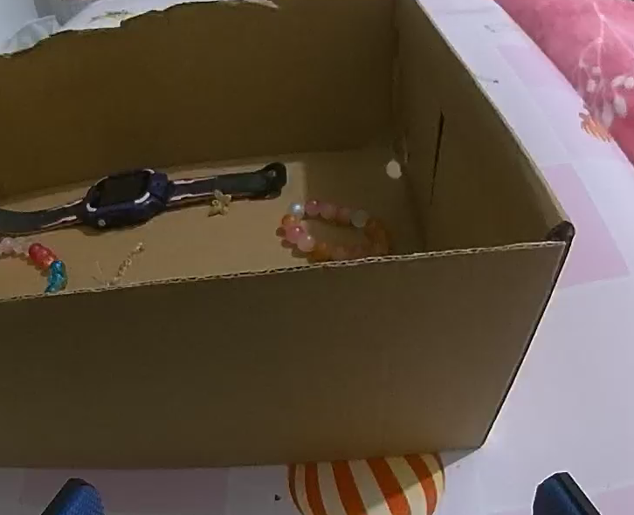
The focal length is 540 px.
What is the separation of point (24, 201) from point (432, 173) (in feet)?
0.90

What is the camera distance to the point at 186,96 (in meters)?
0.31

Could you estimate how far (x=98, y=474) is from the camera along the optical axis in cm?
19.7

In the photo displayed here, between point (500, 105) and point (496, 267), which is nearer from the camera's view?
point (496, 267)

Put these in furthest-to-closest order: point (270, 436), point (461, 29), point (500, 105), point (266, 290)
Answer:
point (461, 29) > point (500, 105) > point (270, 436) > point (266, 290)

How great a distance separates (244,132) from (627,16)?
472 mm

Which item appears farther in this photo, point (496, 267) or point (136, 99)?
point (136, 99)

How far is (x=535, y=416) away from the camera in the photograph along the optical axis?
201 millimetres

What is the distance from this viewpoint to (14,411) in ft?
0.51

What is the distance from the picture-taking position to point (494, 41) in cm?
45.9

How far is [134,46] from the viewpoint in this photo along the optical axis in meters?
0.29

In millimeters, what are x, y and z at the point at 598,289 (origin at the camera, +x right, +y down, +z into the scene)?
(139, 12, 239)

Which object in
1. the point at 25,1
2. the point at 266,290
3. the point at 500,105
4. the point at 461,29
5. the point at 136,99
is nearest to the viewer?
the point at 266,290

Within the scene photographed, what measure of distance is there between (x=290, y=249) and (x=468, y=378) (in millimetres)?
145

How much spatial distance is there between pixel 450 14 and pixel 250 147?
0.32m

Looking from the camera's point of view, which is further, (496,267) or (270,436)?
(270,436)

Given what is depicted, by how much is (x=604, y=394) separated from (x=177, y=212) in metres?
0.25

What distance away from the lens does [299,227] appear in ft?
0.94

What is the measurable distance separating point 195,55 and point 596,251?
9.79 inches

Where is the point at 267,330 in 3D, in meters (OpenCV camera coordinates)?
(-0.012, 0.018, 0.130)

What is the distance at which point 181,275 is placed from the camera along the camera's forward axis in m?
0.27

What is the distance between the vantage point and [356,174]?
32.2 cm

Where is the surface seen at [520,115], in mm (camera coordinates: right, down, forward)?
(144, -105, 355)
